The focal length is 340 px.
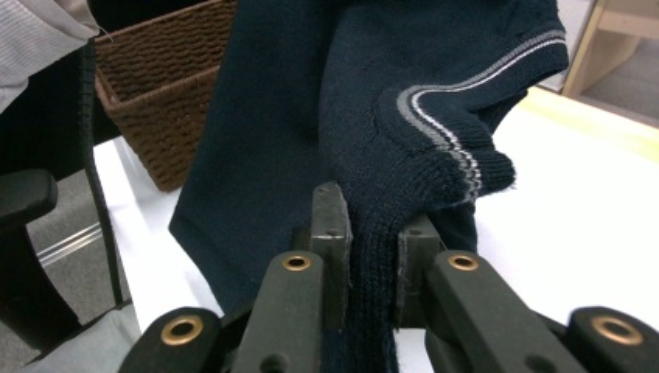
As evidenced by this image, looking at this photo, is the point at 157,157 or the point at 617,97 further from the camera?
the point at 617,97

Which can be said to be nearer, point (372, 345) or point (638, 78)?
point (372, 345)

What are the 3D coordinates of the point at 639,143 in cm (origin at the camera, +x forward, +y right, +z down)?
(39.7, 36.8, -5.0)

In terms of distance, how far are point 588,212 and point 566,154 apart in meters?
0.084

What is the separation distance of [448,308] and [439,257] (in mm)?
12

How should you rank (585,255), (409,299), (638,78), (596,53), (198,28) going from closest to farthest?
(409,299) → (585,255) → (198,28) → (596,53) → (638,78)

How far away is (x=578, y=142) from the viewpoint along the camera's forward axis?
38.4 centimetres

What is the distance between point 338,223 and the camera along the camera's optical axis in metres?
0.082

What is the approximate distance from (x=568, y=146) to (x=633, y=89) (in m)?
1.500

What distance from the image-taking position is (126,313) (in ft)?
1.327

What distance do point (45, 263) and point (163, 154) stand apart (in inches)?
48.52

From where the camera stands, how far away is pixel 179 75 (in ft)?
1.914

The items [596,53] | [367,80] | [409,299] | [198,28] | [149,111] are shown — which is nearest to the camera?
[409,299]

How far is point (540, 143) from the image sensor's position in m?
0.390

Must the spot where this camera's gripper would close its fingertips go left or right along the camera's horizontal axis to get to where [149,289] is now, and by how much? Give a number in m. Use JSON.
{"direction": "left", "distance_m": 0.179}

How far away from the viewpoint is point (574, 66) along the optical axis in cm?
127.8

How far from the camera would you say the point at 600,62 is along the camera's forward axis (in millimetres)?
1377

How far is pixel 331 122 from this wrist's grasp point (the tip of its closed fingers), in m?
0.031

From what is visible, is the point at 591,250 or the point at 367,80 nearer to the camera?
the point at 367,80

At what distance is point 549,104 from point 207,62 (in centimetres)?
55.0

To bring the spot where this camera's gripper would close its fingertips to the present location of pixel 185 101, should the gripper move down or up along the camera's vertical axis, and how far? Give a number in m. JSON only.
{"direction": "up", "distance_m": 0.097}

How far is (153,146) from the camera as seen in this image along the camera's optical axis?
0.372m

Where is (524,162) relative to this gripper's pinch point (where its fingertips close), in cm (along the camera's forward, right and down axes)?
(26.1, 20.9, -3.3)

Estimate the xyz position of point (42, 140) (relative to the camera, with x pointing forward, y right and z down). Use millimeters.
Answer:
(1269, -1084, -172)

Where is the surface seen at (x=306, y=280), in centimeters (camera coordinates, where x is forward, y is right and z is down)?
(6.5, -0.4, 1.8)

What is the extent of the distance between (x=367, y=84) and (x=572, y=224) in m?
0.294

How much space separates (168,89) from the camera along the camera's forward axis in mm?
346
